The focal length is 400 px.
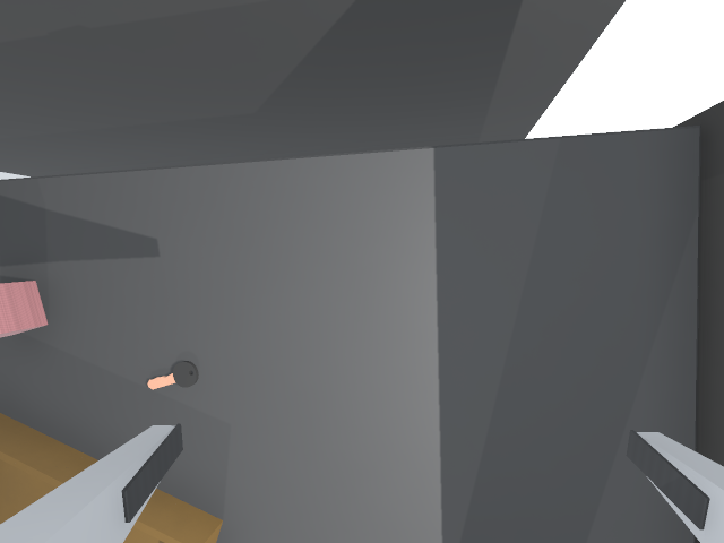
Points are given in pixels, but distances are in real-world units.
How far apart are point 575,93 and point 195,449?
0.93 meters

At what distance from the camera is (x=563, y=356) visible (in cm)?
27.6

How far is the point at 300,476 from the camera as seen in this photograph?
1.056 ft

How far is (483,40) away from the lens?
0.44 meters

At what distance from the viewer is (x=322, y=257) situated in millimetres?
307

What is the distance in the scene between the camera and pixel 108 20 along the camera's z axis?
39.2 cm

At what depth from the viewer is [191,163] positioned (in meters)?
1.01

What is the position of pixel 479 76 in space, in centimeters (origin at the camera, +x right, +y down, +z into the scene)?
(15.8, -26.2, 53.6)

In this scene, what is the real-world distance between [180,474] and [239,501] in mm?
57

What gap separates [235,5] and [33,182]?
240 millimetres

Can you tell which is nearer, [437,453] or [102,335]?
[437,453]

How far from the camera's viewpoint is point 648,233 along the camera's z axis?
0.854ft

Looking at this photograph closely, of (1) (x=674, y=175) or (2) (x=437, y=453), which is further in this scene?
(2) (x=437, y=453)

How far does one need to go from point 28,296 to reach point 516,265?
404mm

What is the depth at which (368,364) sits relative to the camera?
0.30 metres

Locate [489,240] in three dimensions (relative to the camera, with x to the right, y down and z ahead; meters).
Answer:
(0.090, -0.022, 0.281)

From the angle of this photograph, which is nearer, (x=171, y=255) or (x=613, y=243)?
(x=613, y=243)

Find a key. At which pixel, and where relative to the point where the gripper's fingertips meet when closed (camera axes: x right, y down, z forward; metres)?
(178, 377), offset (-0.163, 0.047, 0.237)
